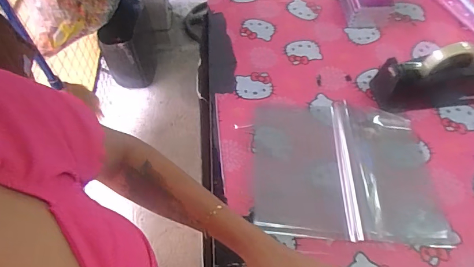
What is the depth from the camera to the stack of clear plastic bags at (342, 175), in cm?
65.4
